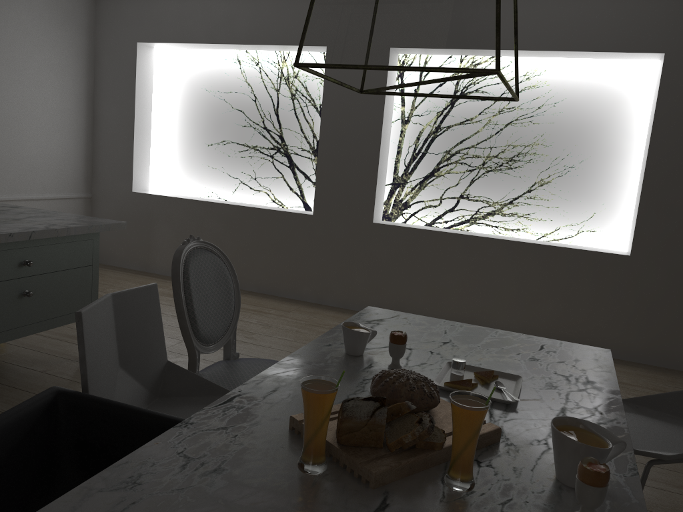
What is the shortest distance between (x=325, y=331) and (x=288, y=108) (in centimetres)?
209

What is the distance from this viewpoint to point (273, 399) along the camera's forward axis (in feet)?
4.44

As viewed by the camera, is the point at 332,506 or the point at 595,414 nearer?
the point at 332,506

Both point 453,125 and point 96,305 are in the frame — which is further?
point 453,125

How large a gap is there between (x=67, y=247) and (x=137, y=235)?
250 centimetres

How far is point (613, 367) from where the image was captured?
1817mm

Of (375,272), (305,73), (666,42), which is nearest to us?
(666,42)

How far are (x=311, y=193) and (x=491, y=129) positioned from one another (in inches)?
61.0

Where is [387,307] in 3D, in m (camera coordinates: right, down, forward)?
(0.35, 0.38, 4.46)

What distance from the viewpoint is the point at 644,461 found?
2.48 m

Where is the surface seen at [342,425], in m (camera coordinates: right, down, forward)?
(0.00, 0.31, 1.09)

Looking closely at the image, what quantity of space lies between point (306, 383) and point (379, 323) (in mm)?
1040

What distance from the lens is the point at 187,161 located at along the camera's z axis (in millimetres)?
5428

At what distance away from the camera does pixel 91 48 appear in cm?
512

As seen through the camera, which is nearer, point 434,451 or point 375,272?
point 434,451

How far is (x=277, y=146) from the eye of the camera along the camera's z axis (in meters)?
5.08

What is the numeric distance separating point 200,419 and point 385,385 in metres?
0.39

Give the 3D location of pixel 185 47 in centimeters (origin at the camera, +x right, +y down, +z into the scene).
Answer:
(-132, -177, 500)

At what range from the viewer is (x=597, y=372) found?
1751 mm

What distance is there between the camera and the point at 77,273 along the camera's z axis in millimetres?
2866

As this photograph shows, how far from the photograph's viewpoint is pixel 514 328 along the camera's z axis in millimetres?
4137

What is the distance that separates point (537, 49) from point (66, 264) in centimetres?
313

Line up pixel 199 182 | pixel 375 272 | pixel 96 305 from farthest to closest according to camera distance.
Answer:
pixel 199 182 > pixel 375 272 > pixel 96 305
